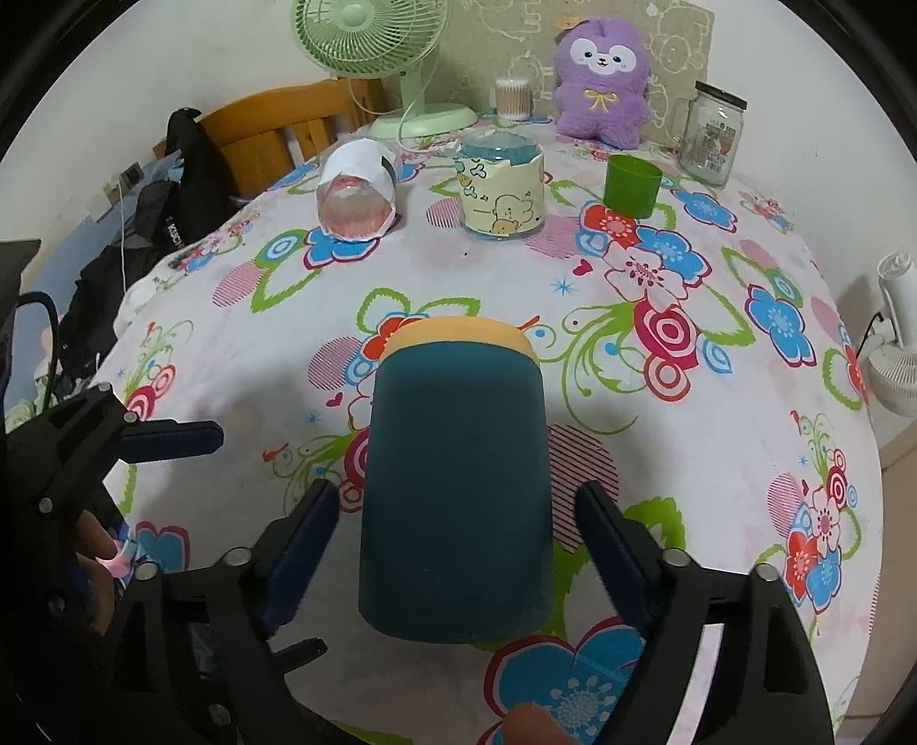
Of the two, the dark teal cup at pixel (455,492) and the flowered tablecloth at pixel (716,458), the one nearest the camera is the dark teal cup.
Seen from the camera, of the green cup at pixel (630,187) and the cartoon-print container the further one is the green cup.
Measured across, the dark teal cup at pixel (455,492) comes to 5.9 cm.
